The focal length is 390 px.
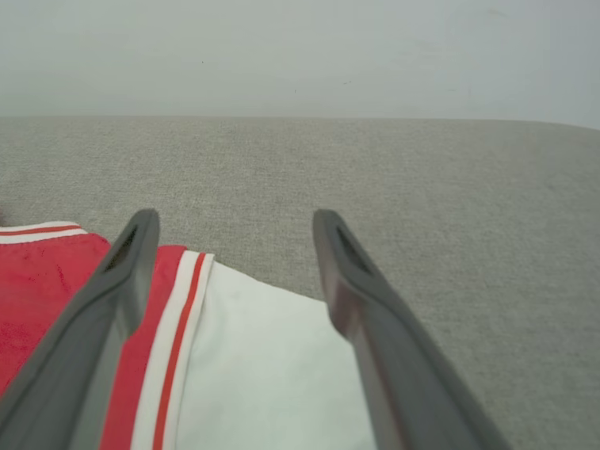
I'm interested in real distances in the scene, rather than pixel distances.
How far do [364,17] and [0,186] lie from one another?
1.471 ft

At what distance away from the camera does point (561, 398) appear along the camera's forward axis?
18.3cm

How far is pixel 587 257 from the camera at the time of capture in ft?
0.826

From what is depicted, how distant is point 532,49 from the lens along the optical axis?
0.524 m

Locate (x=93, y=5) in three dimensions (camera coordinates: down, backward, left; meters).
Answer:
(-0.292, -0.451, 0.270)

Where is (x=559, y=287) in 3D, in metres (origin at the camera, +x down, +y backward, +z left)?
(0.033, -0.230, -0.136)

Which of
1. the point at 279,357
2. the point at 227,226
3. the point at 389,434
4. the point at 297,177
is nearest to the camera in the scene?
the point at 389,434

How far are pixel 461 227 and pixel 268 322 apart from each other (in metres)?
0.142

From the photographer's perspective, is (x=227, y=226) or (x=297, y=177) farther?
(x=297, y=177)

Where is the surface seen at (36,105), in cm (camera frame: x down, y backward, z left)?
(-18.6, -53.1, 40.9)

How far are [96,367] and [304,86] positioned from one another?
0.522m

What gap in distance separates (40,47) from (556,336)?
25.07 inches

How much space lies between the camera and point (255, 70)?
51.8cm

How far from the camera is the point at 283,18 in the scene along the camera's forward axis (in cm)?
48.0

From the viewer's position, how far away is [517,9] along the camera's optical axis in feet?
1.618

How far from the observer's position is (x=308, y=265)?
22.0cm

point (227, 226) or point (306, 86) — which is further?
point (306, 86)

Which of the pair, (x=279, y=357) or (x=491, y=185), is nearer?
(x=279, y=357)

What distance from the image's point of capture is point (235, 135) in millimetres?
347

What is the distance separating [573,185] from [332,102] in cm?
31.9

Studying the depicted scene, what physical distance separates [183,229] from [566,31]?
1.785 ft

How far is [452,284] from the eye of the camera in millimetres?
223

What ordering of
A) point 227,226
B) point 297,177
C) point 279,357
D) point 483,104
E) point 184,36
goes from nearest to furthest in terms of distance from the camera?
point 279,357, point 227,226, point 297,177, point 184,36, point 483,104
